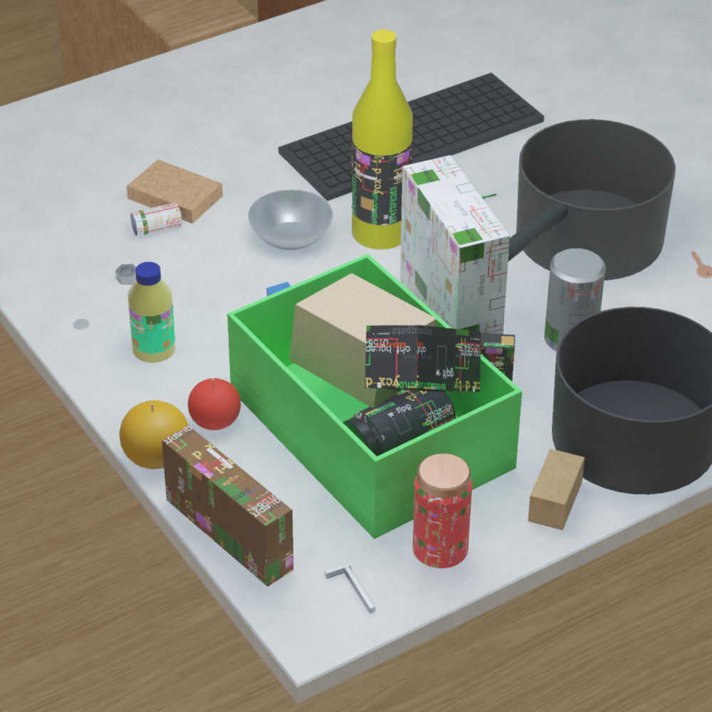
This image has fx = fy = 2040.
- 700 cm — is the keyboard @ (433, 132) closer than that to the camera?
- yes
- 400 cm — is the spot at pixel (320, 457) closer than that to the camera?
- yes
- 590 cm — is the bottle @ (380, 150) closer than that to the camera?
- yes
